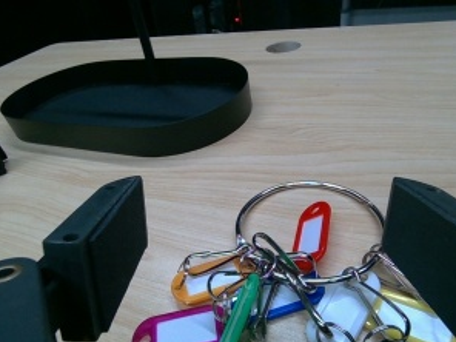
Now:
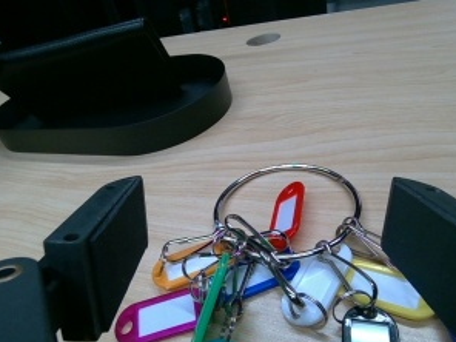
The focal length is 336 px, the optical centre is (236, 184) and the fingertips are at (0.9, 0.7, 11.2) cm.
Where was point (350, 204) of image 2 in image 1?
[376, 229]
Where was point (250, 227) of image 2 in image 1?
[277, 247]
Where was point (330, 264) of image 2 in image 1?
[357, 292]
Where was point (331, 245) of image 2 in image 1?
[360, 273]
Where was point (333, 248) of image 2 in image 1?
[361, 276]
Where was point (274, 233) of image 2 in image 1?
[301, 255]
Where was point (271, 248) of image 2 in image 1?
[297, 270]
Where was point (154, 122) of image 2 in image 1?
[175, 126]
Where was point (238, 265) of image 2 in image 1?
[262, 285]
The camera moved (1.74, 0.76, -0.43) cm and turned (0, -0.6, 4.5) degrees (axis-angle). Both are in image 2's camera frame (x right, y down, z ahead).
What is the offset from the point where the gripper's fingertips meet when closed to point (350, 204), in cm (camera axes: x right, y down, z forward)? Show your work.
In image 1: (376, 229)
Lens distortion: small
With the camera's turn undone = (376, 229) rotated by (0, 0.6, -4.5) degrees = (383, 218)
Disparity in x = 383 - 350 = 33 px
Pixels from centre = 383 - 236 = 147 px
Depth = (focal length × move right - pixels from centre × move ahead) / disparity = (336 × 1.74 - 147 × (-0.43)) / 33 = (584.64 - (-63.21)) / 33 = 647.85 / 33 = 19.6 cm
Right of the camera = (x - centre x) × depth / focal length = (350 - 236) × 19.6 / 336 = 6.7 cm
Down from the camera = (y - centre y) × depth / focal length = (204 - 184) × 19.6 / 336 = 1.2 cm
Offset = (right, down, depth) - fingertips = (6.7, 1.2, 19.6) - (0.9, 0.7, 11.2) = (5.8, 0.5, 8.4) cm
If I closed now, would that point be between the fingertips? no
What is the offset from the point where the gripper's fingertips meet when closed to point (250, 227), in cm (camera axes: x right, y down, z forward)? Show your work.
In image 1: (277, 247)
Lens distortion: small
With the camera's turn undone = (277, 247) rotated by (0, 0.6, -4.5) degrees = (285, 244)
Disparity in x = 285 - 250 = 35 px
Pixels from centre = 285 - 236 = 49 px
Depth = (focal length × move right - pixels from centre × move ahead) / disparity = (336 × 1.74 - 49 × (-0.43)) / 35 = (584.64 - (-21.07)) / 35 = 605.71 / 35 = 17.3 cm
Right of the camera = (x - centre x) × depth / focal length = (250 - 236) × 17.3 / 336 = 0.7 cm
Down from the camera = (y - centre y) × depth / focal length = (227 - 184) × 17.3 / 336 = 2.2 cm
Offset = (right, down, depth) - fingertips = (0.7, 2.2, 17.3) - (0.9, 0.7, 11.2) = (-0.2, 1.5, 6.1) cm
If I closed now, would that point be between the fingertips? no
